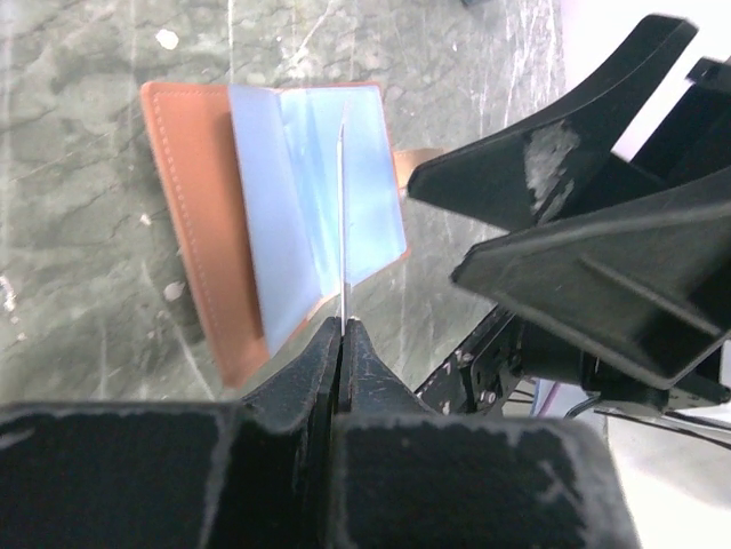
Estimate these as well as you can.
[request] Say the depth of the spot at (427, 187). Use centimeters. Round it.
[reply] Somewhere near 18 cm.
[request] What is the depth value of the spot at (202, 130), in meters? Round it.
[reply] Roughly 0.14 m from the viewpoint.
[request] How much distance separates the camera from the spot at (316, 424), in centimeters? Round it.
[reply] I'd say 7 cm.
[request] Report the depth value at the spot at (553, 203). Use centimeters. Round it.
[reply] 20 cm from the camera.
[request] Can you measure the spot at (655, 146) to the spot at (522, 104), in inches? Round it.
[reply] Close to 10 in.
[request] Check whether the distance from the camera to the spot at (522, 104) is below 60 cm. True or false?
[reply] True.
